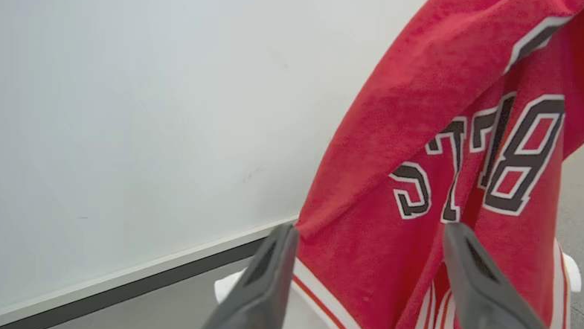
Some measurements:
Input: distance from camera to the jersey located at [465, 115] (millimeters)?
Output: ~156mm.
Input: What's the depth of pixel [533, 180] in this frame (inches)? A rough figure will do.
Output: ~6in.
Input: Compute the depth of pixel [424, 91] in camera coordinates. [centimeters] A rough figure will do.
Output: ~15cm.
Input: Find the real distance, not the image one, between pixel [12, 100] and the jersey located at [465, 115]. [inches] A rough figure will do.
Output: ~23in.
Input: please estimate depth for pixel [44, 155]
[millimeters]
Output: ~586mm.
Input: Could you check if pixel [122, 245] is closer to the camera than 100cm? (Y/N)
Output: Y.
